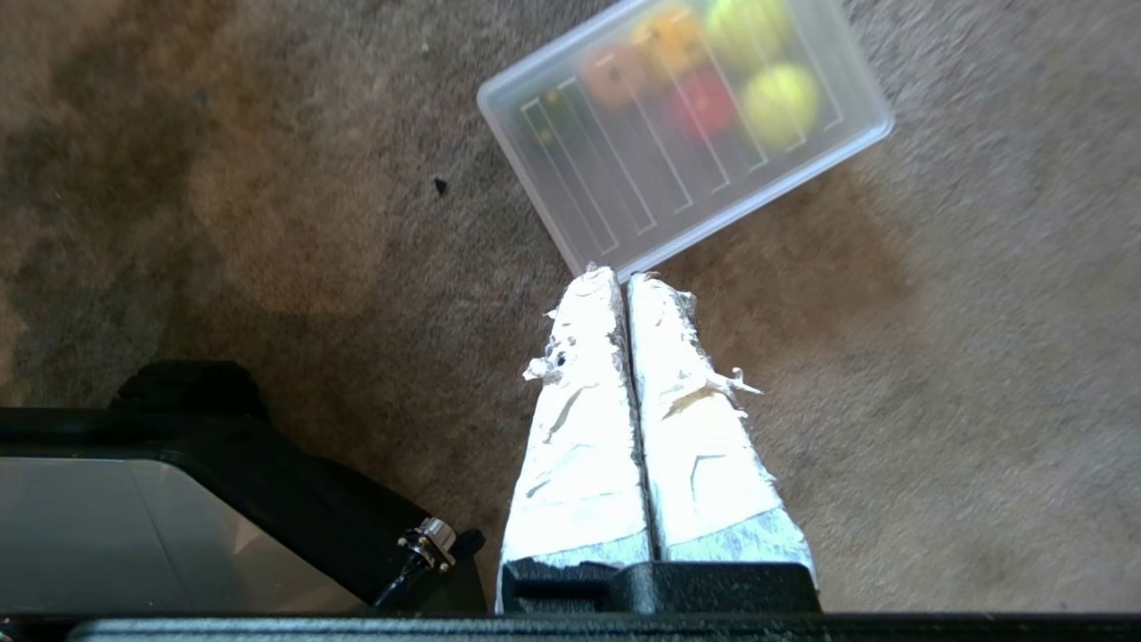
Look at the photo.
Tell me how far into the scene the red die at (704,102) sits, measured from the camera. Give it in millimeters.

453

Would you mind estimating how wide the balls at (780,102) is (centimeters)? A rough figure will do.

6

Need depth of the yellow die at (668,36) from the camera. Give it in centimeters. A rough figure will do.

45

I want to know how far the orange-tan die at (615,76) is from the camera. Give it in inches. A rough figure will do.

18

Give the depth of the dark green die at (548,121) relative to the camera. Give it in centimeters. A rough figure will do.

45

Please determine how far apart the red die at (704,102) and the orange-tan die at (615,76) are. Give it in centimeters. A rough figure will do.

7

